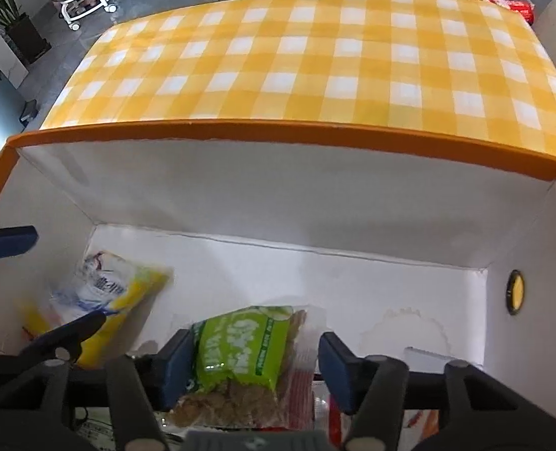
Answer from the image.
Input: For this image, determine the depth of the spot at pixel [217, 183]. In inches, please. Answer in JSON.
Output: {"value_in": 7.4}
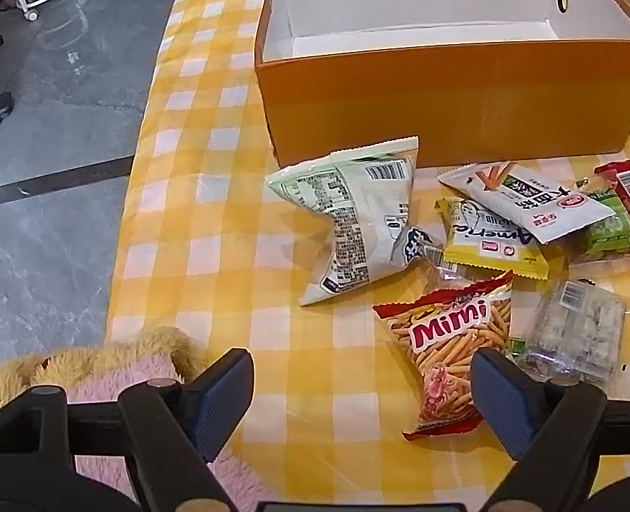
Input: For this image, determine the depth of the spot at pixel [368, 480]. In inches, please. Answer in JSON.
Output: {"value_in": 11.3}
